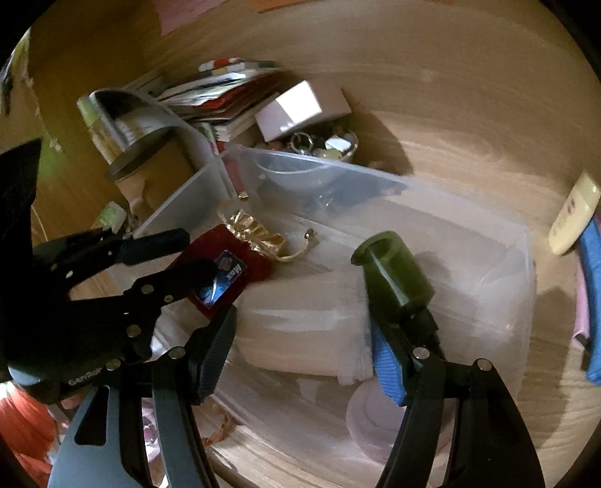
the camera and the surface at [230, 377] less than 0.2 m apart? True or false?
True.
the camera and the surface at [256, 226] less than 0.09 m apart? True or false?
False.
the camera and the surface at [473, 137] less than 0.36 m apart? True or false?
True.
